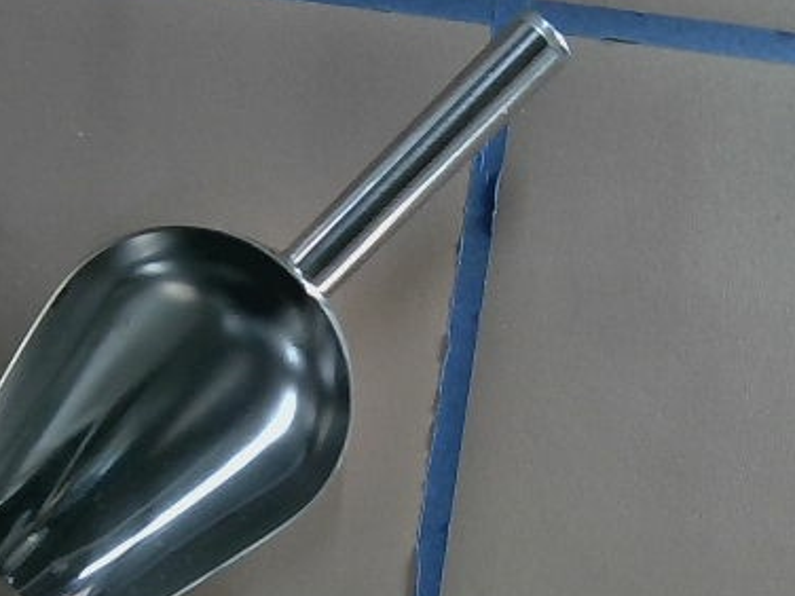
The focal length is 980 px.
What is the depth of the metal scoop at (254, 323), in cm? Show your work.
Actual size ~ 23.8 cm
Edges: (2, 576), (551, 27)
Size in pixels = sqrt((551 - 2)**2 + (576 - 27)**2) = 776 px
Distance = focal length * actual size / size in pixels = 980 * 23.8 / 776 = 30.1 cm
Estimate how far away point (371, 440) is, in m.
0.327
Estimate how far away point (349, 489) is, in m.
0.328
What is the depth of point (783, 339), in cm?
32.1
